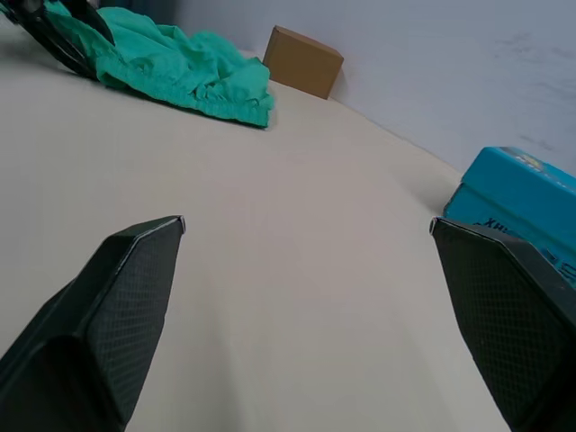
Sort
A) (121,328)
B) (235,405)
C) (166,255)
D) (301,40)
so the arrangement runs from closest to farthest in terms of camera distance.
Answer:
(121,328) < (166,255) < (235,405) < (301,40)

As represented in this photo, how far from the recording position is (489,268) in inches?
2.84

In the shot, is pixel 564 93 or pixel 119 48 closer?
pixel 119 48

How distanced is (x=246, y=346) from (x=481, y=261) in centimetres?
12.4

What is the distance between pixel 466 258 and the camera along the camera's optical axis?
0.264 feet

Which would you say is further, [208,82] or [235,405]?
[208,82]

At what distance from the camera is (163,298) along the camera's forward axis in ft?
0.278

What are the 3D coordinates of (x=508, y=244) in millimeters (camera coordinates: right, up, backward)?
(43, -6, -68)

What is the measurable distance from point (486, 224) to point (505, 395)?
371 millimetres

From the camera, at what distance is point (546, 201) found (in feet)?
1.154

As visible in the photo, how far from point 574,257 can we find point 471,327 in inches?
14.31

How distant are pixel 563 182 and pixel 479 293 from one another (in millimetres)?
378

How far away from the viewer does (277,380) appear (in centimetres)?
15.9

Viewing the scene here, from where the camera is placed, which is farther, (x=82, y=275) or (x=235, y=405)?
(x=235, y=405)

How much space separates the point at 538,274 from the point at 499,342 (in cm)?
1.6

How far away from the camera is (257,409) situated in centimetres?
14.3

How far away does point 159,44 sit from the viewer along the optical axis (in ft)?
1.414

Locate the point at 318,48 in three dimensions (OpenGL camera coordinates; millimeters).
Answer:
(62, 343, -724)

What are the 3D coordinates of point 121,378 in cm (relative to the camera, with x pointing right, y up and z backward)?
(-3.1, -3.0, -6.4)

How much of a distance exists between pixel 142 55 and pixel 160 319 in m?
0.385

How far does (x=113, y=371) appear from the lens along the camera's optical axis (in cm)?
6.1

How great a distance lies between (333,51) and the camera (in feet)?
2.456

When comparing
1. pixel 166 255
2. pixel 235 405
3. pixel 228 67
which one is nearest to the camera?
pixel 166 255
